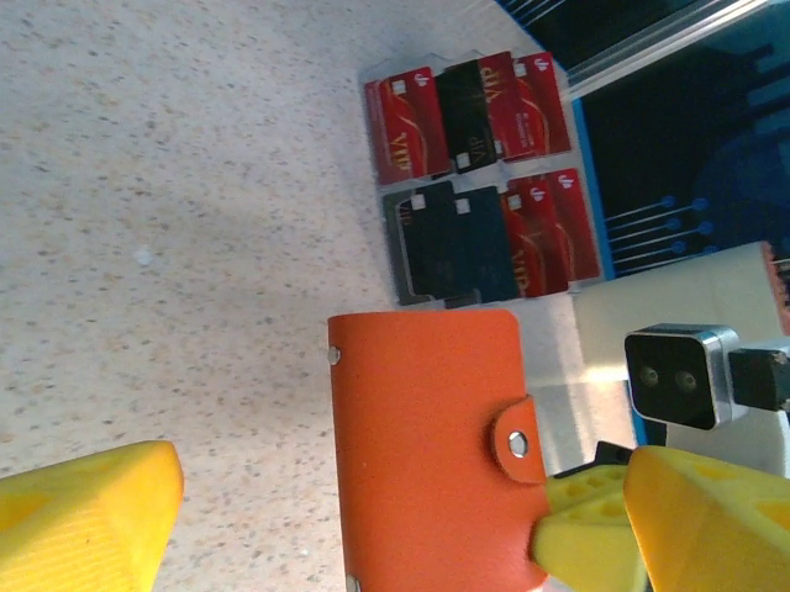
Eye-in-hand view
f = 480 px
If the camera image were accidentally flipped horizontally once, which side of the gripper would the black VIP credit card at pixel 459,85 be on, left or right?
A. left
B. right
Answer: A
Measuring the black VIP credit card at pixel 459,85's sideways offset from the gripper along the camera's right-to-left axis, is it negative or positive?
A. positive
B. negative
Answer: B
